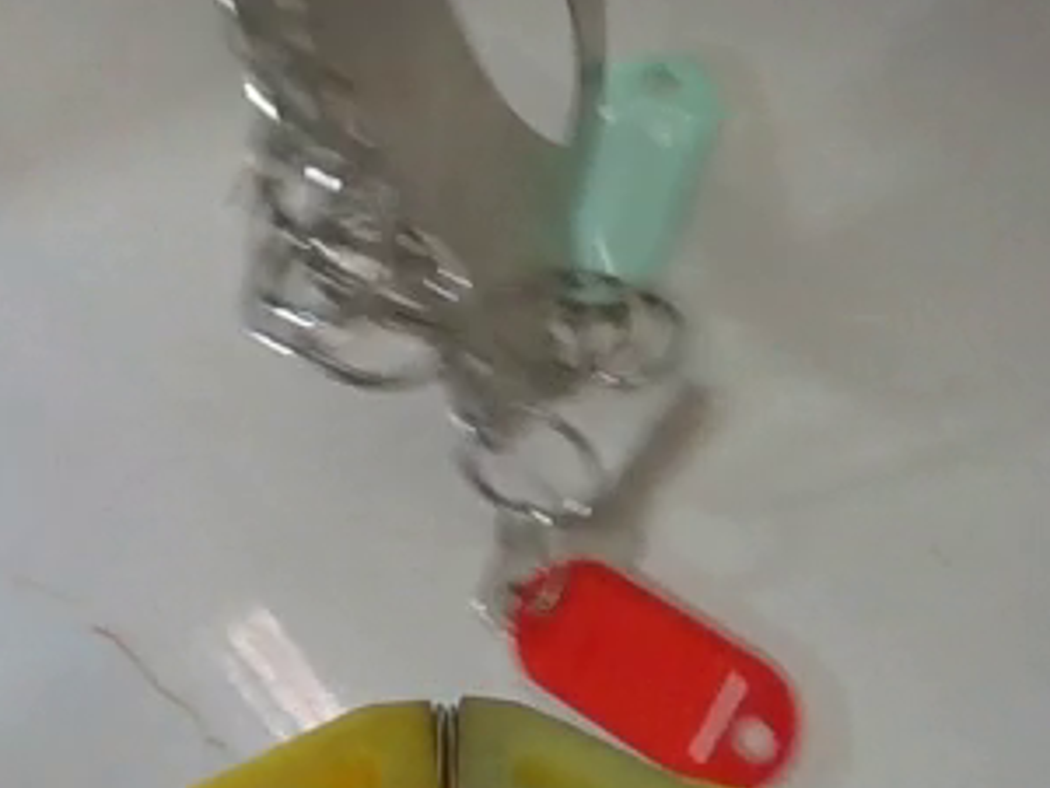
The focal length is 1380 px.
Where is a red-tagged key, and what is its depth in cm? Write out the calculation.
Pixel: (684, 691)
Edges: (522, 591), (785, 758)
Span in the image = sqrt((785 - 522)^2 + (758 - 591)^2) = 312 px
Actual span: about 4.9 cm
Depth = focal length * actual span / span in the image = 1380 * 4.9 / 312 = 21.7 cm
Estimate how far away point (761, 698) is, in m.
0.209
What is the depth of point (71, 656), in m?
0.266
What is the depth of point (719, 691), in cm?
21.1
